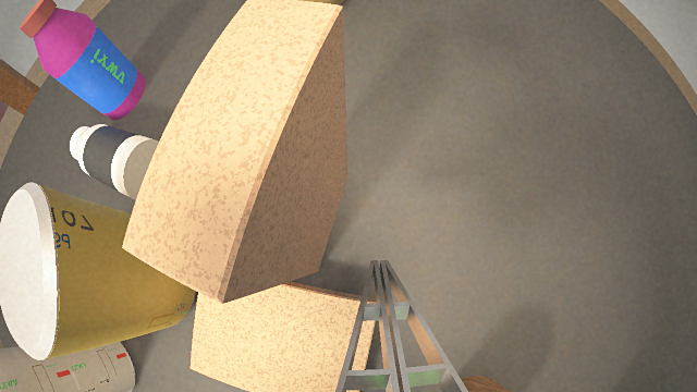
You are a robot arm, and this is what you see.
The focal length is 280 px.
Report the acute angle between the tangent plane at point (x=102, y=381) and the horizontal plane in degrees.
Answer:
90
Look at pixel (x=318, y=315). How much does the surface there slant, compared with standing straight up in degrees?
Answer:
90
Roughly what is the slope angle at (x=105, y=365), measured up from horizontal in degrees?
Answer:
90
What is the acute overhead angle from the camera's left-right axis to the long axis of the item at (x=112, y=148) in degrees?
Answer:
17
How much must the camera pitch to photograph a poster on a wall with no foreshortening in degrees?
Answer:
77
